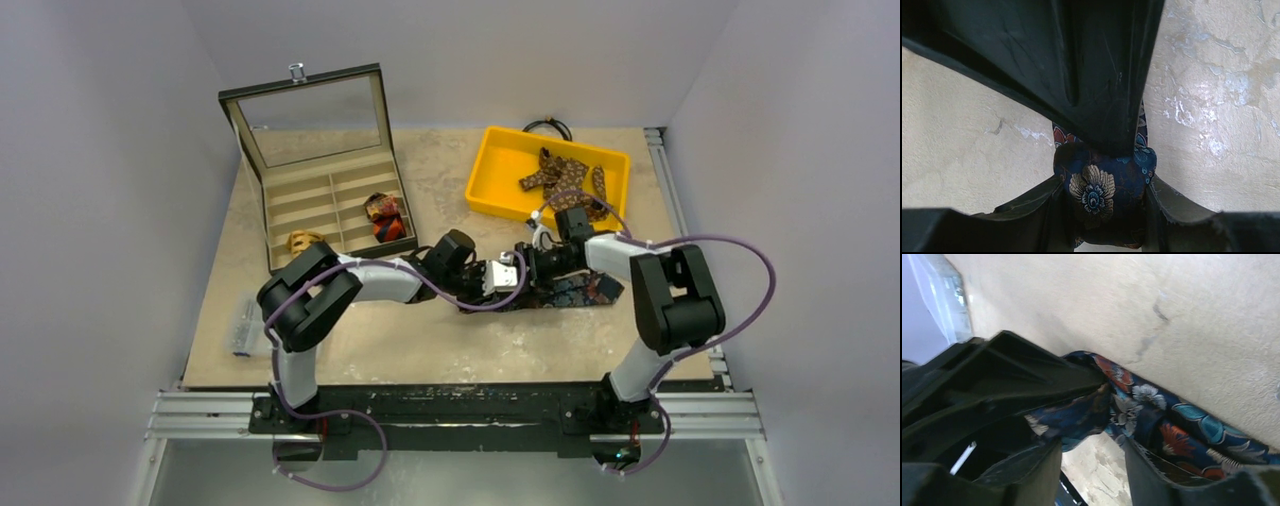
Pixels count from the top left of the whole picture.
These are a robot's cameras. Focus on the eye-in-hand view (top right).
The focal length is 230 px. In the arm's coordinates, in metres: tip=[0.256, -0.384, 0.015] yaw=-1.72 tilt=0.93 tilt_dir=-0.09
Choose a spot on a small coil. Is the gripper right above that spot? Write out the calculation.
Small coil: at (1103, 191)
Where the gripper would land: (1109, 163)
Offset right in the image ≈ 0.003 m
Offset up in the image ≈ -0.009 m
Image right, in the arm's axes = (cos(yaw), sin(yaw)) = (cos(-1.72), sin(-1.72)) = (-0.149, -0.989)
Image up, in the arm's axes = (-sin(yaw), cos(yaw)) = (0.989, -0.149)
Move = offset right × image right + offset up × image up = 0.003 × (-0.149, -0.989) + (-0.009) × (0.989, -0.149) = (-0.009, -0.002) m
New position = tip + move = (0.256, -0.384) + (-0.009, -0.002) = (0.247, -0.386) m
Distance to move = √((-0.009)² + (-0.002)²) = 0.009 m
Lined up (within 0.02 m)? 0.009 < 0.02, so yes
